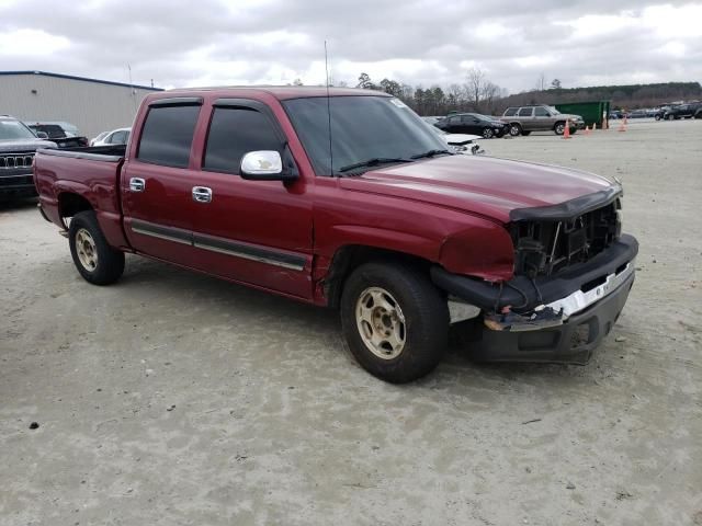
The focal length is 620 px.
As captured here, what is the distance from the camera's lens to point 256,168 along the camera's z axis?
388 cm

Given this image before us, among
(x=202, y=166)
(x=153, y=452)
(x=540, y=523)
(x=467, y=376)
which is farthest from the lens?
(x=202, y=166)

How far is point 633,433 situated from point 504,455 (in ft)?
2.37

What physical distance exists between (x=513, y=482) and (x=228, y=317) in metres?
2.92

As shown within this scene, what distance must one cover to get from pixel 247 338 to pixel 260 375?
69cm

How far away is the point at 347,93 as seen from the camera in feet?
15.8

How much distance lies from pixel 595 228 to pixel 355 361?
1774mm

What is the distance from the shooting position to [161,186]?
16.3ft

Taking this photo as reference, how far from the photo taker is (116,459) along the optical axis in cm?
311

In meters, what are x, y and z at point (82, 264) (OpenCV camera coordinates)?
(-2.75, 0.02, 6.34)

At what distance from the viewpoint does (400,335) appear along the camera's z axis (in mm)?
3701

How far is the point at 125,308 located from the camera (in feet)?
18.0

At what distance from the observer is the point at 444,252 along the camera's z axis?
10.9 feet

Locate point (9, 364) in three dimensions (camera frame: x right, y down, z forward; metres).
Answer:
(-2.39, 0.71, 4.32)

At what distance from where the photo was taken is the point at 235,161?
4.48 metres

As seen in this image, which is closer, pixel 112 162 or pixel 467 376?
pixel 467 376

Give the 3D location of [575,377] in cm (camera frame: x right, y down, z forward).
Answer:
(139, 71, 384)

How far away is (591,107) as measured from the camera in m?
39.8

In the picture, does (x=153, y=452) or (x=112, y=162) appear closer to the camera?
(x=153, y=452)

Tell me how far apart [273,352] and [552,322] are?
1973mm

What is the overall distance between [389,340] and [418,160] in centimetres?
139

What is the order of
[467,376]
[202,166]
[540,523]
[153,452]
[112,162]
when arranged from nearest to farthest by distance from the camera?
[540,523]
[153,452]
[467,376]
[202,166]
[112,162]
